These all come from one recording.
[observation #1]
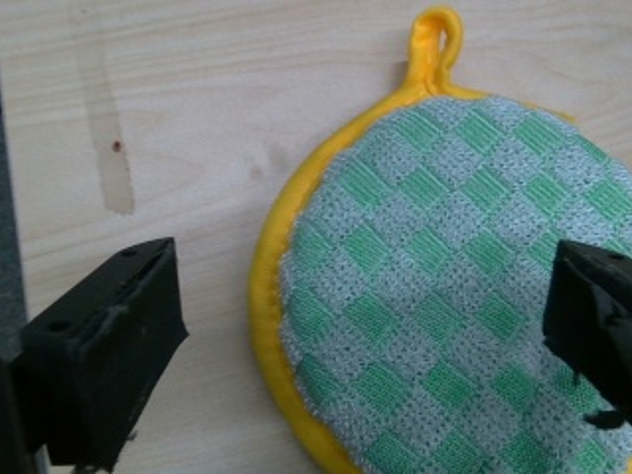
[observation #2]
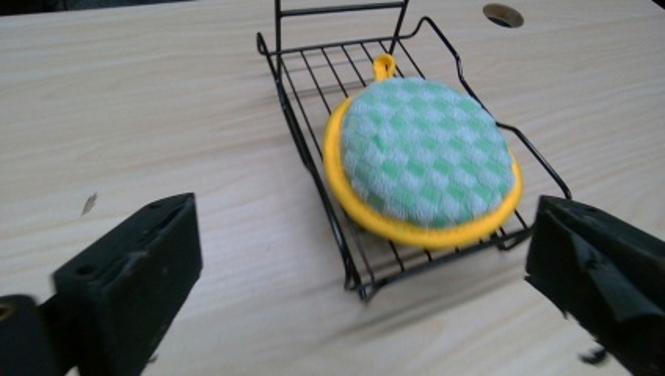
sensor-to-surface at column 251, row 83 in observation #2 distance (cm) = 29.6
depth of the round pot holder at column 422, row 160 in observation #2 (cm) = 18.6
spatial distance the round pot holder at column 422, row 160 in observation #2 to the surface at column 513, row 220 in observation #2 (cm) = 11.2
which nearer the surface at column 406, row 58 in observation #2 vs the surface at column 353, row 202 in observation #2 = surface at column 353, row 202 in observation #2
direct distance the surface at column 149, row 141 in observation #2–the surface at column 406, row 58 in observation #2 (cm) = 24.5
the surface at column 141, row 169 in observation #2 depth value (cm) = 23.9
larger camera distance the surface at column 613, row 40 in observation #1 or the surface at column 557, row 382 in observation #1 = surface at column 613, row 40 in observation #1
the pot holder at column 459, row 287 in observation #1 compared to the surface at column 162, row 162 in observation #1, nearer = pot holder at column 459, row 287 in observation #1
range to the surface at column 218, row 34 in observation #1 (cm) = 15.1
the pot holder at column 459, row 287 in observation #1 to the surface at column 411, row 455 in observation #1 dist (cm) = 4.1
